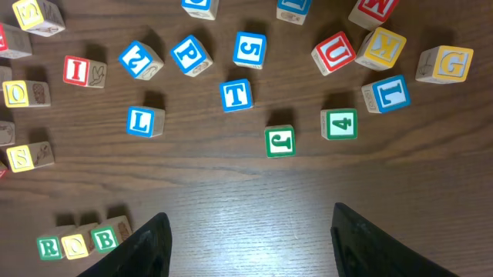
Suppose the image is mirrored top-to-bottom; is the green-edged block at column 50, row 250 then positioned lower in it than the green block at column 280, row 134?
no
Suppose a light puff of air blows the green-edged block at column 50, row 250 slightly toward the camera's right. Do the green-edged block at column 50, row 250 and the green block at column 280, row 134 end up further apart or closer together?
closer together
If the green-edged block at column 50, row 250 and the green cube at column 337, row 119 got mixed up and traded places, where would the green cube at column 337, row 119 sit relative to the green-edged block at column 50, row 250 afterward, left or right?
left
